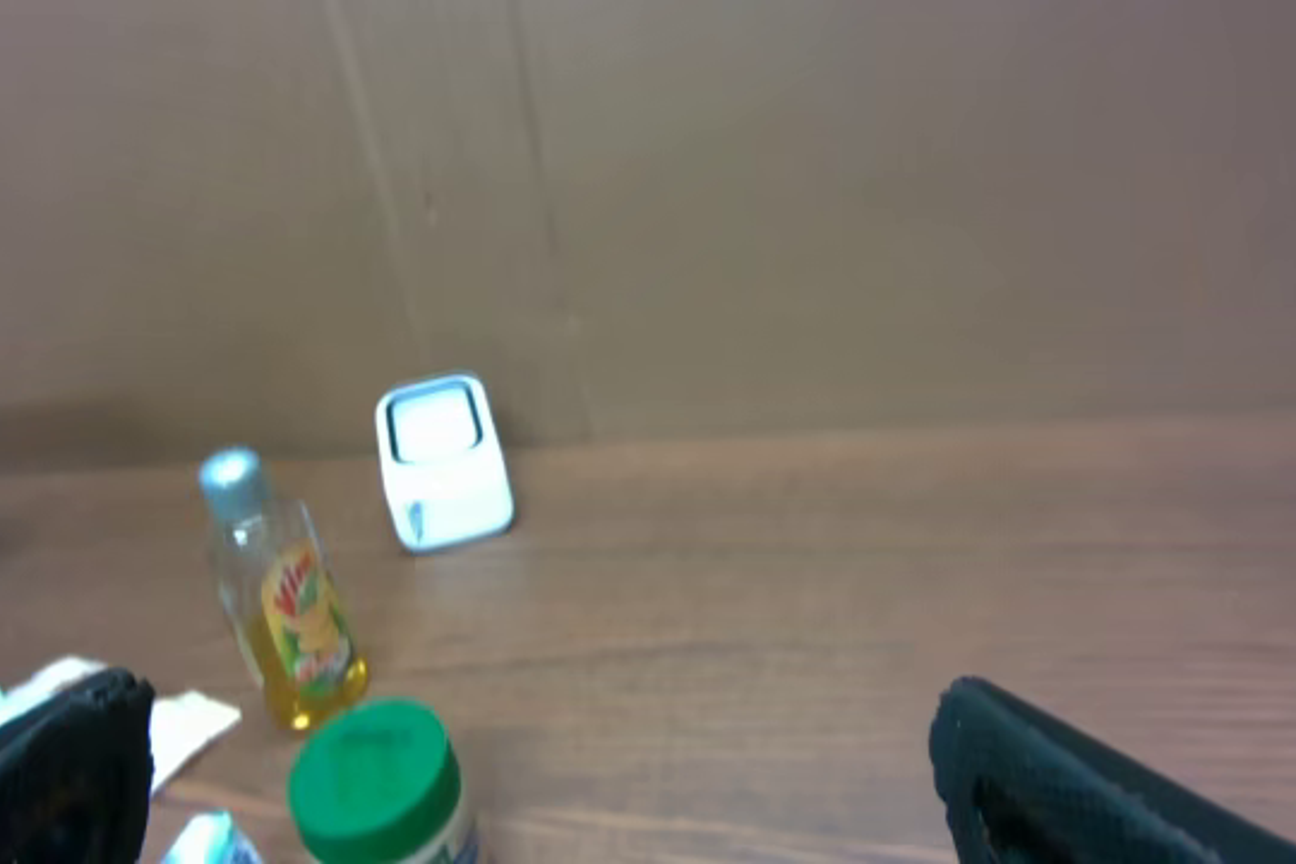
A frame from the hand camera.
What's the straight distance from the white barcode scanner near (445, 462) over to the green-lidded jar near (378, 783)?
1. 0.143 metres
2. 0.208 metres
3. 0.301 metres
3

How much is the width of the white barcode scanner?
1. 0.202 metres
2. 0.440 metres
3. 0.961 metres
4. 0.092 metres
4

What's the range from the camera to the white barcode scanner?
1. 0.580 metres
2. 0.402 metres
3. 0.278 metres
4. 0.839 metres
1

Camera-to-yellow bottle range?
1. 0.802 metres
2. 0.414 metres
2

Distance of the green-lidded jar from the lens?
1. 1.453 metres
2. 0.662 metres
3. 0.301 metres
3

